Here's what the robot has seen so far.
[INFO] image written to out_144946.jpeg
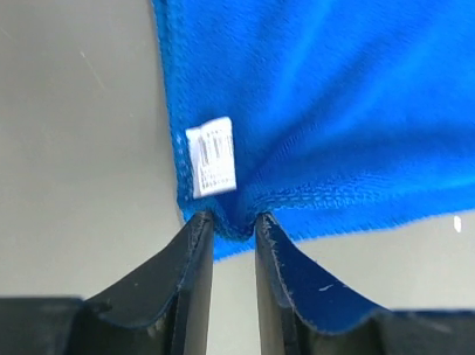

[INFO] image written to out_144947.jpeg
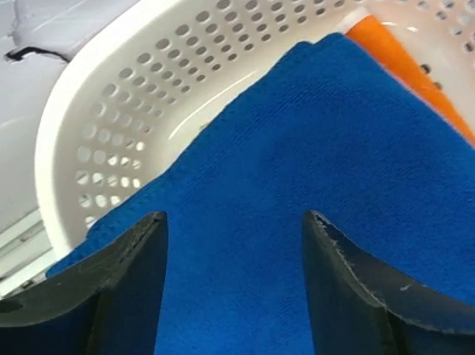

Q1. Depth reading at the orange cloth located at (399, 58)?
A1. 23.7 cm.

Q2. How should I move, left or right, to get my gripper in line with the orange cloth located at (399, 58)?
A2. Right.

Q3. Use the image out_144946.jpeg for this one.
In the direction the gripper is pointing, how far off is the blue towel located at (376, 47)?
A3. 6.5 cm.

